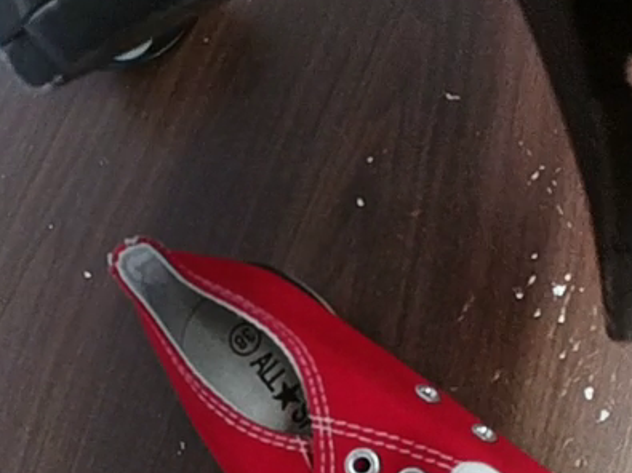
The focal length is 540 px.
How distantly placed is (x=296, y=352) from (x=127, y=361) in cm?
12.7

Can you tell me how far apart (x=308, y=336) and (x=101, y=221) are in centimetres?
17.9

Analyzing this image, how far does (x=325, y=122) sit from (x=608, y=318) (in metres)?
0.182

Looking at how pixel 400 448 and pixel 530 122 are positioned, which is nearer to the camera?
pixel 400 448

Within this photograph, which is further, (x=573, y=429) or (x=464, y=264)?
(x=464, y=264)

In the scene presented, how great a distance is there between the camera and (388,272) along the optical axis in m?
0.215

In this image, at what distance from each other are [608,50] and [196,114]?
24.5 centimetres

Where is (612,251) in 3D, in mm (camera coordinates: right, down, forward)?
(56, 2, 92)

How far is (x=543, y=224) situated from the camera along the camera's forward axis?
7.91 inches

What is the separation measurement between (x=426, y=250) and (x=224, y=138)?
0.125 metres

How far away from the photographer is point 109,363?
9.60 inches

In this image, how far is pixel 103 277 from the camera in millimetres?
268

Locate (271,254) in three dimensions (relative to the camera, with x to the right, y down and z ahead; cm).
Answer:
(-2.0, 0.8, 23.7)

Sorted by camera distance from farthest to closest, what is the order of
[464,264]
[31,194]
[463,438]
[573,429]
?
[31,194]
[464,264]
[573,429]
[463,438]

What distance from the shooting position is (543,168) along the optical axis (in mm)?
210

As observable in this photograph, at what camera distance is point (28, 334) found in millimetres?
273

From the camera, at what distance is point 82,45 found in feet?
0.145

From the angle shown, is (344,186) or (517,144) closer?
(517,144)

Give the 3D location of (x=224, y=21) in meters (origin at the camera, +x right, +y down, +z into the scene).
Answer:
(-0.055, -0.136, 0.319)

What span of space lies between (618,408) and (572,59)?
13.6cm

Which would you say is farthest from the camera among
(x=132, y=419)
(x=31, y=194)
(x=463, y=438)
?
(x=31, y=194)

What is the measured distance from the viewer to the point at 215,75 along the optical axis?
0.983ft

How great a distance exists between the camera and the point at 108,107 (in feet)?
1.069
